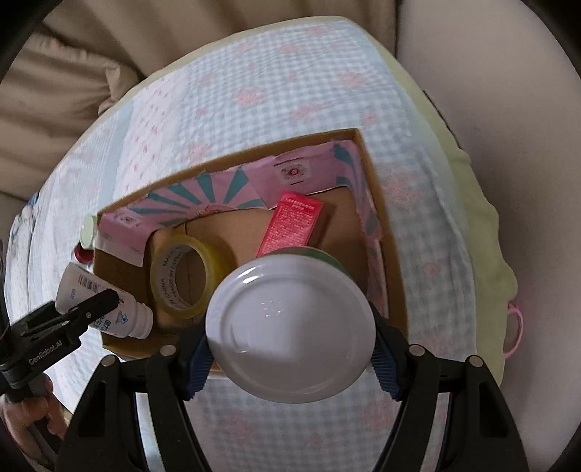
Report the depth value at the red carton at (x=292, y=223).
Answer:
20.4 cm
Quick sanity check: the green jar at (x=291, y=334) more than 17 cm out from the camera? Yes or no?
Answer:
No
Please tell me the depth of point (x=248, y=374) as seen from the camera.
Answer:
8.4 cm
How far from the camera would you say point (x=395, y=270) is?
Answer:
13.1 cm
